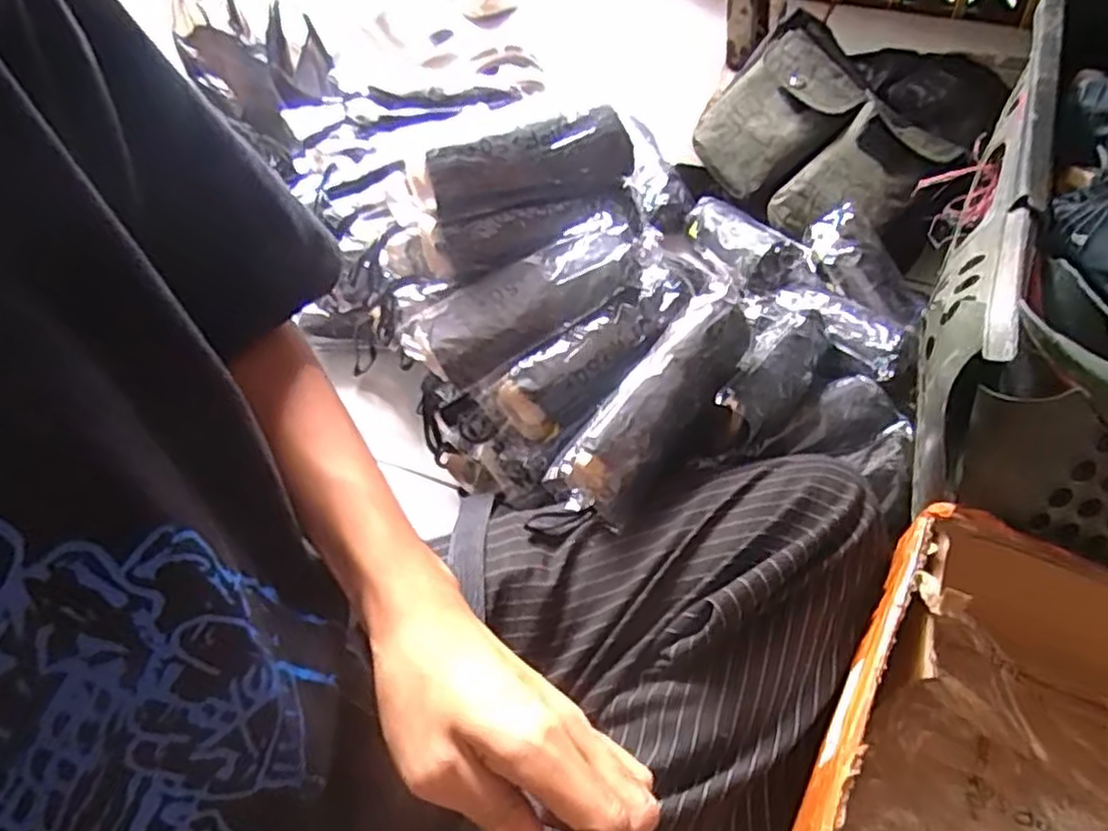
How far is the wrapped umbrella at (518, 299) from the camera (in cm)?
56.0
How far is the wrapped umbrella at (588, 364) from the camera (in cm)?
56.9
